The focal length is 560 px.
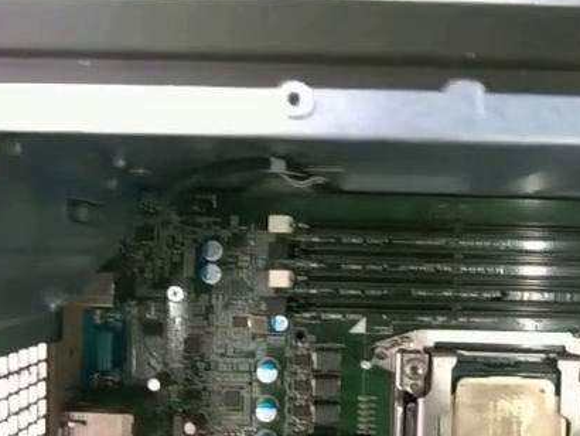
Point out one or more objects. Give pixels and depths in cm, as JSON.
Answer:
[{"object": "silvery cpu cover", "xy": [412, 408], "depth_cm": 21.4}]

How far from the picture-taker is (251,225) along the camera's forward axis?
22.4 centimetres

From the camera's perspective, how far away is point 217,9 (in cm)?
7.6

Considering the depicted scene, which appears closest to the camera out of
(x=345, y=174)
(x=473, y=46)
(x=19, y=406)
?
(x=473, y=46)

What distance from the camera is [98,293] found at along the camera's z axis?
0.652 ft

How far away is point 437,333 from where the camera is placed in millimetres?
219

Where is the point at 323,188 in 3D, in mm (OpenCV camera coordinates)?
(13, -11, 222)

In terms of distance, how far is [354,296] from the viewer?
0.220 m

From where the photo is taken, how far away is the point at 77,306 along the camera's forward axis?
0.206 meters

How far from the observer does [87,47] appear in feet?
0.250

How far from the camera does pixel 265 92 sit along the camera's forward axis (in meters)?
0.076

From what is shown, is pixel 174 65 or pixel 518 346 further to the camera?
pixel 518 346

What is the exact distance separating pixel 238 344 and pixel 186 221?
0.174 feet

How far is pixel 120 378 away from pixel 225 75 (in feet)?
0.574

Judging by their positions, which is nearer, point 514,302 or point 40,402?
point 40,402

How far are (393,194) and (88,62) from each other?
161 millimetres

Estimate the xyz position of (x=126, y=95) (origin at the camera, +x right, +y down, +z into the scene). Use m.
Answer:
(-0.022, -0.016, 0.077)

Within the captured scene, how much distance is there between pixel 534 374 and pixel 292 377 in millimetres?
94
